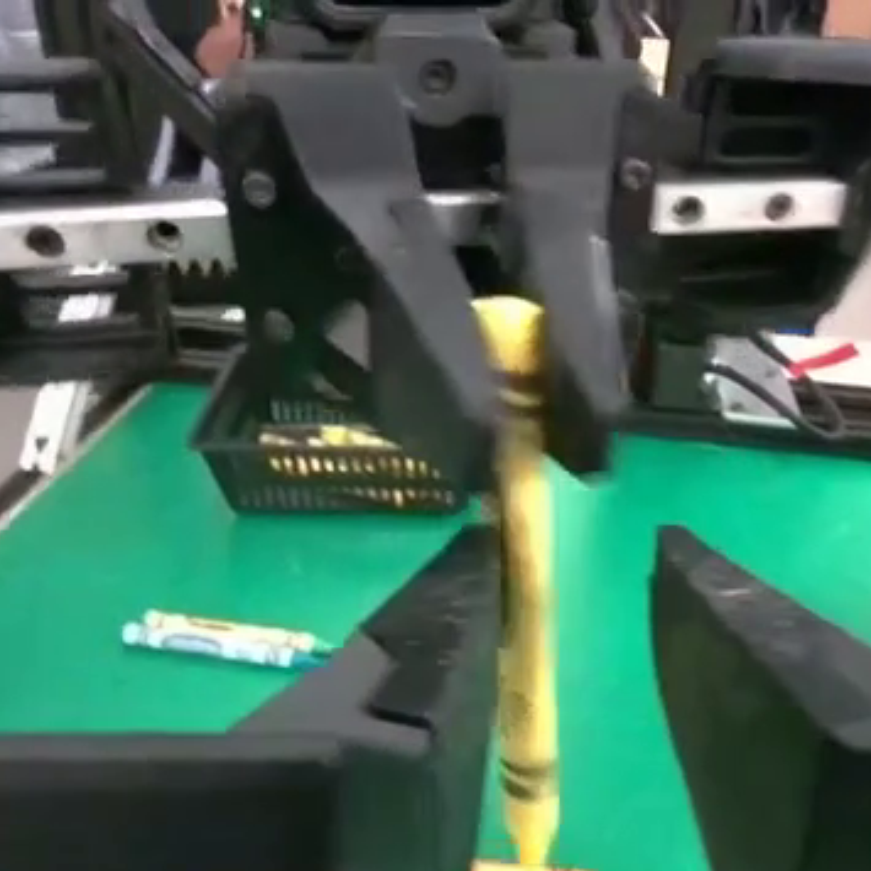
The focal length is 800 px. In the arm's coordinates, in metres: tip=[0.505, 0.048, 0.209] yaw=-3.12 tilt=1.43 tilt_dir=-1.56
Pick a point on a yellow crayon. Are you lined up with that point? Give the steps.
Yellow crayon: at (509, 344)
Spot straight below the gripper: (590, 571)
Offset right in the image ≈ -0.013 m
Offset up in the image ≈ 0.006 m
Image right, in the arm's axes = (cos(yaw), sin(yaw)) = (cos(-3.12), sin(-3.12)) = (-1.000, -0.022)
Image up, in the arm's axes = (-sin(yaw), cos(yaw)) = (0.022, -1.000)
Move = offset right * image right + offset up * image up = -0.013 * (-1.000, -0.022) + 0.006 * (0.022, -1.000) = (0.013, -0.006) m
Goal = tip + move = (0.505, 0.048) + (0.013, -0.006) = (0.518, 0.042) m
Distance to move = sqrt(0.013^2 + (-0.006)^2) = 0.014 m
Lined up (within 0.02 m)? 0.014 < 0.02, so yes
